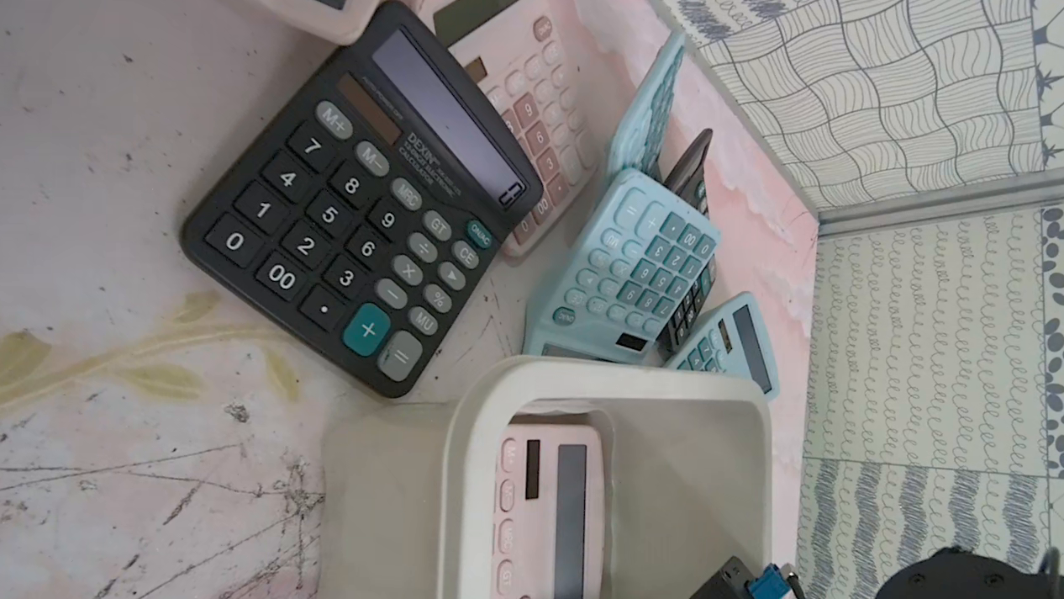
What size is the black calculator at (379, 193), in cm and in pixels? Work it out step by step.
True size ~ 14.6 cm
Edges: (282, 326), (468, 75)
Size in the image = sqrt((468 - 282)**2 + (326 - 75)**2) = 312 px
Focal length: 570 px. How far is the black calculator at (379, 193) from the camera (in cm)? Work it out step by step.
Depth = focal length * true size / size in the image = 570 * 14.6 / 312 = 26.7 cm
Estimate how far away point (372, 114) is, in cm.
26.9
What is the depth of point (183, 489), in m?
0.230
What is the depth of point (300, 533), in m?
0.265
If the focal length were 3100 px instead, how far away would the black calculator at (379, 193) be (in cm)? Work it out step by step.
Depth = focal length * true size / size in the image = 3100 * 14.6 / 312 = 145.1 cm
